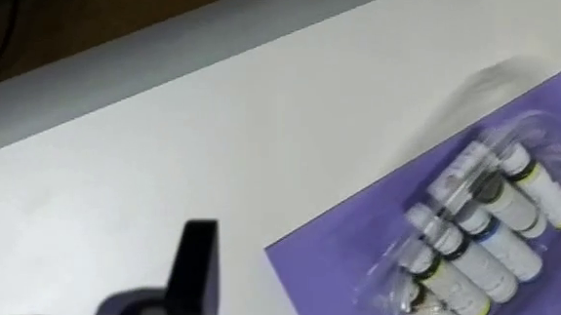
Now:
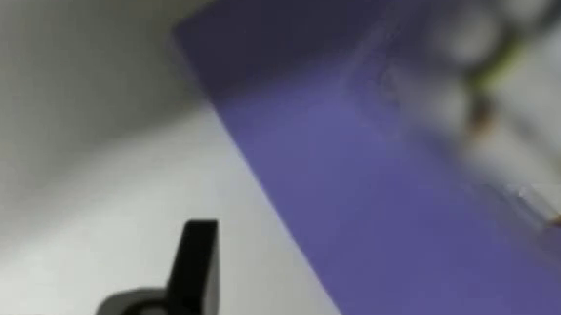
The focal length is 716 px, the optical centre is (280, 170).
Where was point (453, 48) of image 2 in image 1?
[410, 265]
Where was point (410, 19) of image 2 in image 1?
[388, 242]
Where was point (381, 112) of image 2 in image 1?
[370, 289]
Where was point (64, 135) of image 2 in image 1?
hidden
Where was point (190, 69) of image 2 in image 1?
[274, 269]
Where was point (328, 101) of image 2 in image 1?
[342, 284]
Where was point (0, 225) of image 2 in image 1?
out of view
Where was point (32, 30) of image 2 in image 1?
hidden
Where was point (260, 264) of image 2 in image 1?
out of view
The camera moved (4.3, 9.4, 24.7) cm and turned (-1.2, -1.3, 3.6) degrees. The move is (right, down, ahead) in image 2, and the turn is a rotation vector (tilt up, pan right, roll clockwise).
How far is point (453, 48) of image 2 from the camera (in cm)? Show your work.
Same point in image 1: (410, 265)
Lens distortion: small
Without the rotation = (410, 265) rotated by (1.2, 1.3, -3.6) degrees = (432, 241)
Disparity in y = 241 - 48 = 193 px
Pixels from centre = 241 - 170 = 71 px
Depth = (focal length × move down - pixels from centre × move ahead) / disparity = (716 × 9.4 - 71 × 24.7) / 193 = (6730.4 - 1753.7) / 193 = 4976.7 / 193 = 25.8 cm
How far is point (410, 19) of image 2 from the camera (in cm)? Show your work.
Same point in image 1: (388, 242)
Lens distortion: small
Without the rotation = (388, 242) rotated by (1.2, 1.3, -3.6) degrees = (408, 220)
Disparity in y = 220 - 19 = 201 px
Pixels from centre = 220 - 170 = 50 px
Depth = (focal length × move down - pixels from centre × move ahead) / disparity = (716 × 9.4 - 50 × 24.7) / 201 = (6730.4 - 1235) / 201 = 5495.4 / 201 = 27.3 cm
